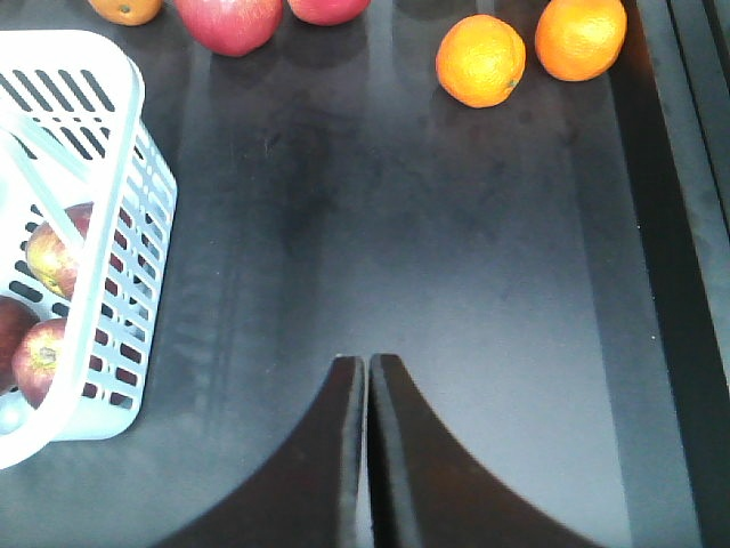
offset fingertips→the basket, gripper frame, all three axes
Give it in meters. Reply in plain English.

0.189 meters left, 0.048 meters up and 0.299 meters forward in the gripper frame.

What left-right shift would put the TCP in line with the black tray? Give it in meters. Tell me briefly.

For the black tray: 0.119 meters right.

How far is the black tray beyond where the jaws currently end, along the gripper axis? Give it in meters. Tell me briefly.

Roughly 0.329 meters.

